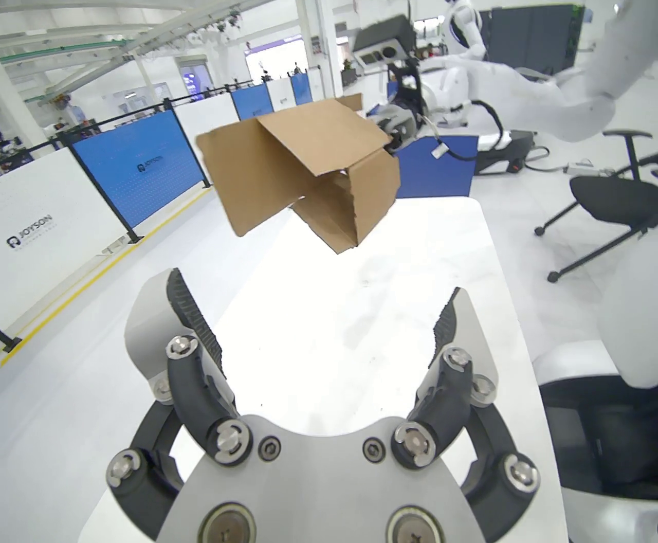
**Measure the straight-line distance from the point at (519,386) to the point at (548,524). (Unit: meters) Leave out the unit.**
0.16

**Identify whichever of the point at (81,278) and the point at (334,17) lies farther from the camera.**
point at (334,17)

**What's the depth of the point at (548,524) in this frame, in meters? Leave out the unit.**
0.22

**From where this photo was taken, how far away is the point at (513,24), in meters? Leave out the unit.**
3.34

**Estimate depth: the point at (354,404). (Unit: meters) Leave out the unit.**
0.37

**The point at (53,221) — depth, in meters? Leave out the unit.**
2.00

